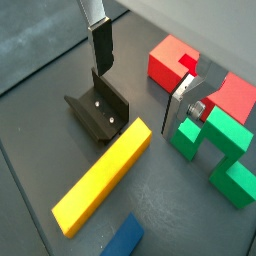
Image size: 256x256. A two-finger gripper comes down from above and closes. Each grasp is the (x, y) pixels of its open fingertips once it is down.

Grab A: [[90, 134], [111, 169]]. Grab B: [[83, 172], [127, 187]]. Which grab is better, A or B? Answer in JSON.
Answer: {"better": "B", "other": "finger_hits_object"}

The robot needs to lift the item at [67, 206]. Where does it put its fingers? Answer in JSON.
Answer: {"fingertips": [[93, 158], [120, 199]]}

